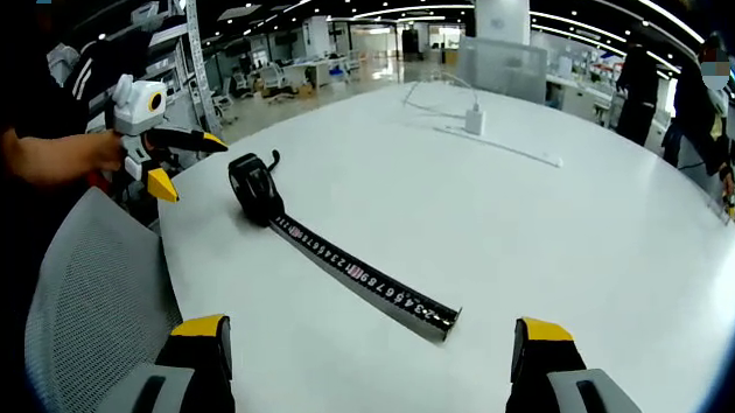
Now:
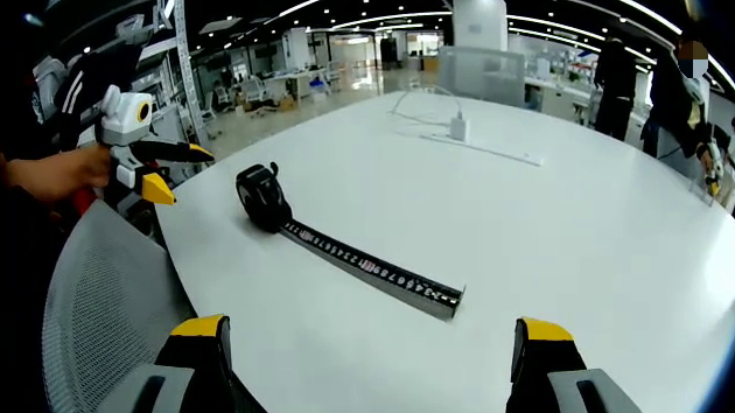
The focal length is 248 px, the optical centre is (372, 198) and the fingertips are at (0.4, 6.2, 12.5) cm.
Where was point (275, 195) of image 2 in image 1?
[265, 187]
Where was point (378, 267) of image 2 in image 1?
[366, 274]
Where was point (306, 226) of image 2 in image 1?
[296, 222]
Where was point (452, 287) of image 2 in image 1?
[446, 306]
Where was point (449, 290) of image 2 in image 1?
[443, 309]
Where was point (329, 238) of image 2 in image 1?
[318, 237]
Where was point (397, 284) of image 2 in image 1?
[384, 296]
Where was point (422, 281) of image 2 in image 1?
[414, 296]
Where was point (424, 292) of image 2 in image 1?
[414, 308]
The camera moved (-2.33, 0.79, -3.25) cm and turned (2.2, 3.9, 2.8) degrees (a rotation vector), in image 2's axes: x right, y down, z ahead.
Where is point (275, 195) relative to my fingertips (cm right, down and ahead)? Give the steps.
Same point in image 1: (265, 187)
Lens distortion: small
With the camera's turn undone = (265, 187) rotated by (-2.2, -3.9, -2.8) degrees = (244, 202)
Disparity in x = 244 - 275 = -31 px
Pixels from centre = 244 - 372 = -128 px
Depth = (focal length * move right - pixels from centre * move ahead) / disparity = (248 * (-2.33) - (-128) * (-3.25)) / (-31) = (-577.84 - 416) / (-31) = -993.84 / (-31) = 32.1 cm
Right of the camera ≈ -13.2 cm
Down from the camera ≈ -0.4 cm
From the fingertips = (right, down, depth) - fingertips = (-13.2, -0.4, 32.1) - (0.4, 6.2, 12.5) = (-13.6, -6.6, 19.6) cm
Between the fingers? no
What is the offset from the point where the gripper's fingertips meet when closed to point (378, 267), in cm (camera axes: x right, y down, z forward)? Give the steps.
Same point in image 1: (366, 274)
Lens distortion: small
With the camera's turn undone = (366, 274) rotated by (-2.2, -3.9, -2.8) degrees = (353, 285)
Disparity in x = 353 - 378 = -25 px
Pixels from centre = 353 - 372 = -19 px
Depth = (focal length * move right - pixels from centre * move ahead) / disparity = (248 * (-2.33) - (-19) * (-3.25)) / (-25) = (-577.84 - 61.75) / (-25) = -639.59 / (-25) = 25.6 cm
Right of the camera ≈ 0.6 cm
Down from the camera ≈ 7.4 cm
From the fingertips = (right, down, depth) - fingertips = (0.6, 7.4, 25.6) - (0.4, 6.2, 12.5) = (0.2, 1.2, 13.1) cm
Between the fingers? no
